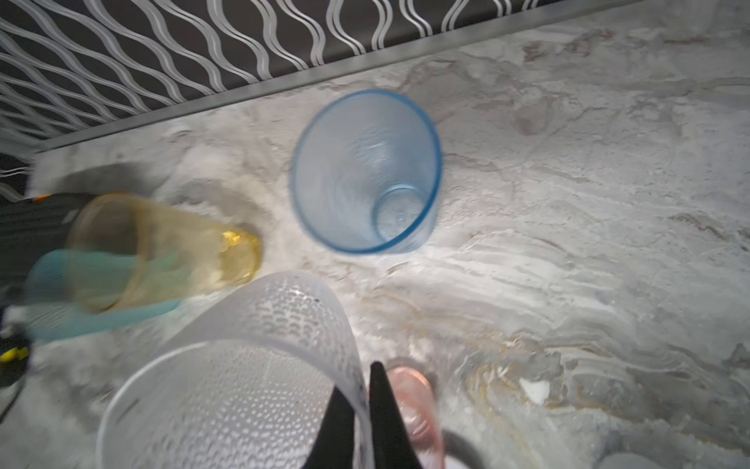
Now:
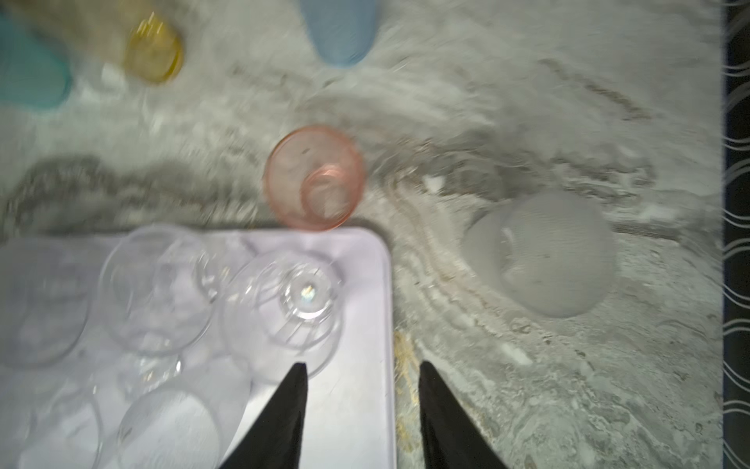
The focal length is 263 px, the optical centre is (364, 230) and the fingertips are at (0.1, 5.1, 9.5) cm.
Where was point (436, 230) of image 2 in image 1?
[548, 457]
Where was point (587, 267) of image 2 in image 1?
out of view
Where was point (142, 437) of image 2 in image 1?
out of view
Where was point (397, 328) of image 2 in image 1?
out of view
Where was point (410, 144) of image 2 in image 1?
[497, 337]
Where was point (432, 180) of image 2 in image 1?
[533, 385]
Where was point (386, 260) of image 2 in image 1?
out of view
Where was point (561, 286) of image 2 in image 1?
out of view
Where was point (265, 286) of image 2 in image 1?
out of view
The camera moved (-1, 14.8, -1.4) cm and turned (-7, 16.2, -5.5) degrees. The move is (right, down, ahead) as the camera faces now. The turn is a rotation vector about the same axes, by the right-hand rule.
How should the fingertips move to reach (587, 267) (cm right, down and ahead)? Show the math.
Same point in image 1: out of view, so can't triangulate
Depth by eye ≈ 16.8 cm
Right of the camera = (x - centre x) * depth / focal length = (587 - 364) * 16.8 / 263 = 14.2 cm
Down from the camera = (y - centre y) * depth / focal length = (267 - 230) * 16.8 / 263 = 2.4 cm
From the fingertips = (right, down, depth) - fingertips = (14.2, 2.4, 16.8) - (0.1, 5.1, 9.5) = (14.1, -2.7, 7.3) cm
Would the fingertips close on that exact spot? no
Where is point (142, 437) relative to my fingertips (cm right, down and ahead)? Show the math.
Same point in image 1: out of view, so can't triangulate
Depth by eye ≈ 18.3 cm
Right of the camera ≈ -15.4 cm
Down from the camera ≈ 13.5 cm
From the fingertips = (right, down, depth) - fingertips = (-15.4, 13.5, 18.3) - (0.1, 5.1, 9.5) = (-15.5, 8.4, 8.8) cm
Would the fingertips close on that exact spot? no
